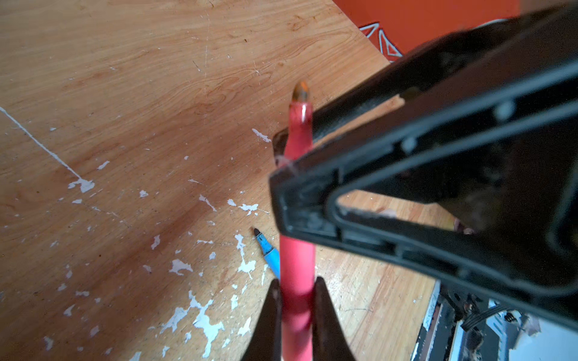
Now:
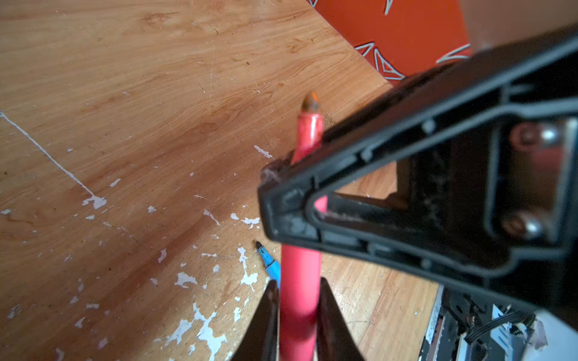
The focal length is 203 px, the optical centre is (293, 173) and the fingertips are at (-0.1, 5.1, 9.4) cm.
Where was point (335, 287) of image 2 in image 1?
[334, 275]
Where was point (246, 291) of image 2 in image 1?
[243, 279]
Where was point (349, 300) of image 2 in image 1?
[349, 287]
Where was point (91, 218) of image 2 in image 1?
[78, 202]
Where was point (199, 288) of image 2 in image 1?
[194, 276]
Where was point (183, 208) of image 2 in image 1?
[177, 193]
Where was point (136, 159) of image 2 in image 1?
[126, 141]
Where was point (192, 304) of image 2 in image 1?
[188, 291]
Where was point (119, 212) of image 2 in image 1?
[109, 196]
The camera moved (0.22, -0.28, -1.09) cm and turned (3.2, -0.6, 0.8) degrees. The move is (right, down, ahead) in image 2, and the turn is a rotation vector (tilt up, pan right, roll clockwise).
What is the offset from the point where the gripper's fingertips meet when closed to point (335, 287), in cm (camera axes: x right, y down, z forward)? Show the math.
In image 1: (334, 275)
Lens distortion: small
Corrected for the turn = (334, 275) rotated by (-3.2, 0.6, -0.8) degrees = (339, 289)
Shift in x = 339 - 335 = 4 px, too small to triangulate
Estimated depth ≈ 23.3 cm
Right of the camera ≈ 4.8 cm
Down from the camera ≈ 12.2 cm
Offset = (right, down, depth) - fingertips = (4.8, 12.2, 23.3) - (-0.1, 5.1, 9.4) = (4.9, 7.1, 13.9) cm
Between the fingers? no
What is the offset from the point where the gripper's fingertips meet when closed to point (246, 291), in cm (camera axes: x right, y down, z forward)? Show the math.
In image 1: (243, 279)
Lens distortion: small
Corrected for the turn = (243, 279) rotated by (-3.2, 0.6, -0.8) degrees = (245, 294)
Shift in y = 294 - 291 = 3 px, too small to triangulate
Estimated depth ≈ 20.1 cm
Right of the camera ≈ -4.7 cm
Down from the camera ≈ 11.0 cm
Offset = (right, down, depth) - fingertips = (-4.7, 11.0, 20.1) - (-0.1, 5.1, 9.4) = (-4.6, 5.9, 10.7) cm
Between the fingers? no
